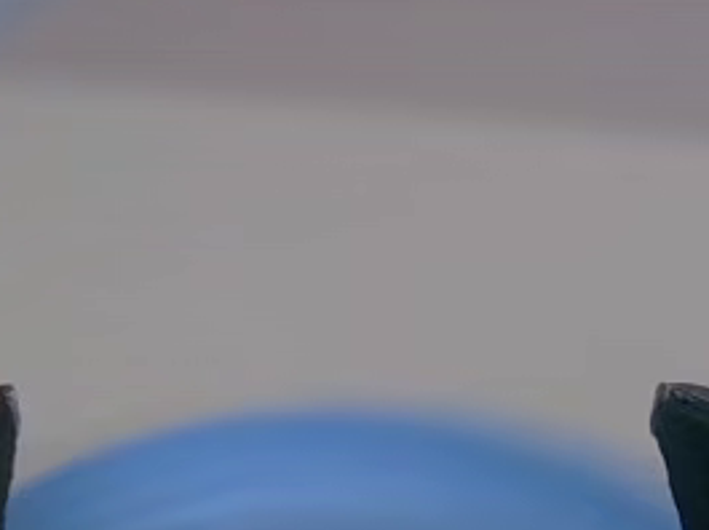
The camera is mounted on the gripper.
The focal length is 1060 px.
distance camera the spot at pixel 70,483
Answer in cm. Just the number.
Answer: 22
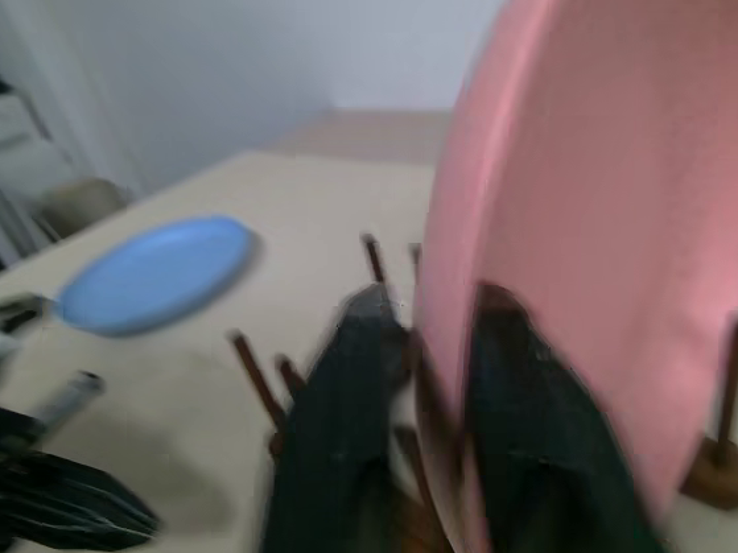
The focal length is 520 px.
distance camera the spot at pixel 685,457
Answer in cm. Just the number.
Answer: 19
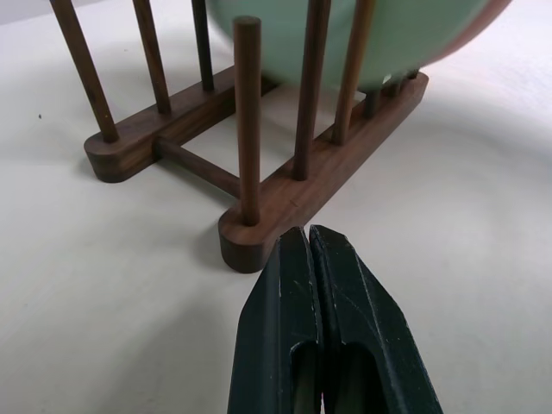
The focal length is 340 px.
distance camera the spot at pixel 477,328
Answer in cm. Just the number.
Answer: 13
